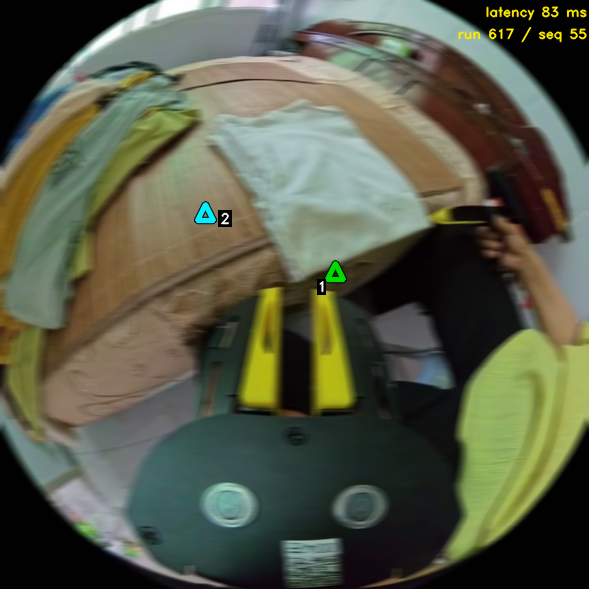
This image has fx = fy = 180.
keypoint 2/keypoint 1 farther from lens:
Keypoint 1.
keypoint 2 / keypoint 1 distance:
10.6 in.
